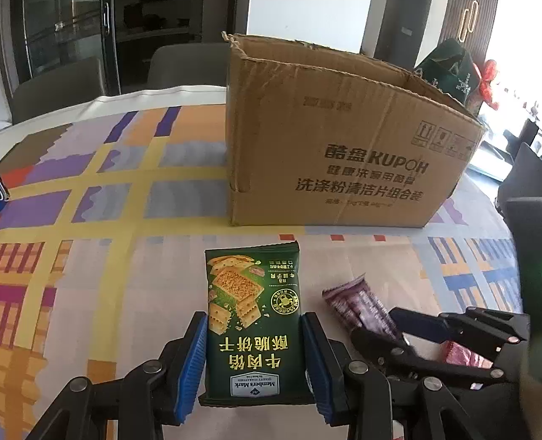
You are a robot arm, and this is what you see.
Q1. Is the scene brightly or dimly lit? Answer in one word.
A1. Brightly

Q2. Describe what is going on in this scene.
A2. A gripper with blue-lined fingers is around a dark green snack packet above a table with a colourful patterned cloth. A large cardboard box stands behind it, and a second black gripper is near a small shiny packet on the right. Dark chairs and a bright window area are visible in the background.

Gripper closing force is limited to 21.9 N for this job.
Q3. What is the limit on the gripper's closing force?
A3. The closing force is limited to 21.9 N.

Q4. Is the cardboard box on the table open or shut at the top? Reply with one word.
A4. Open

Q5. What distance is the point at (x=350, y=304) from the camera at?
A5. 18.0cm

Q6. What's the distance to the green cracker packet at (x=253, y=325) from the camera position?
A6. 10.9cm

